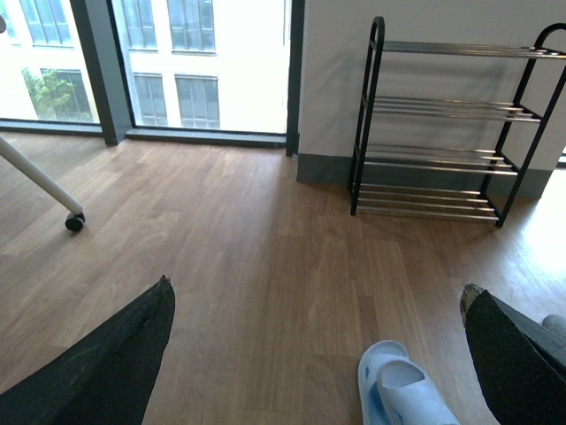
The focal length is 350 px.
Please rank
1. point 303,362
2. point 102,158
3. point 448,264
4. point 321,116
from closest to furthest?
point 303,362
point 448,264
point 321,116
point 102,158

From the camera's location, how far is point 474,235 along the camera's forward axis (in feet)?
3.28

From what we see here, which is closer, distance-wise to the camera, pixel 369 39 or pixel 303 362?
pixel 303 362

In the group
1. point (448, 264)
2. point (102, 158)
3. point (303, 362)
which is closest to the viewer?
point (303, 362)

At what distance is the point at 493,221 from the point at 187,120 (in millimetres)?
1438

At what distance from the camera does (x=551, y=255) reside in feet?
3.01

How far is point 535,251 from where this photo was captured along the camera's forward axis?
93.0 centimetres

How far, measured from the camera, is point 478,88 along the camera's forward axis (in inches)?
41.36

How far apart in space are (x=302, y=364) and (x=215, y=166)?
0.98 m

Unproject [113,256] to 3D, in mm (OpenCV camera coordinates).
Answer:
(-447, 100, 925)

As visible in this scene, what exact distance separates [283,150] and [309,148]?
0.42 metres

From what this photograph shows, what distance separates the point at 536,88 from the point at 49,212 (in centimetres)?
155.3

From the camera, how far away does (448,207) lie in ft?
3.73

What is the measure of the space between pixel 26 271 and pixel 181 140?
0.99 metres

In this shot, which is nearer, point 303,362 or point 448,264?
point 303,362

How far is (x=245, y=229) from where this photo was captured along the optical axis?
102.9 cm

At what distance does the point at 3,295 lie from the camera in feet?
2.64

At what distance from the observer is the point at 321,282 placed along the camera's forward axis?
0.83m

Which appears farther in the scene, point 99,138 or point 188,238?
point 99,138

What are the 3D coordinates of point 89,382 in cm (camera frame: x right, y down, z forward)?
(-3.5, 3.0, 6.3)

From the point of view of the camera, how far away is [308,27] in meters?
1.01

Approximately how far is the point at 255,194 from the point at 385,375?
31.52 inches

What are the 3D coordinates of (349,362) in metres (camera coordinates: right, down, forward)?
(0.124, 0.268, 0.655)
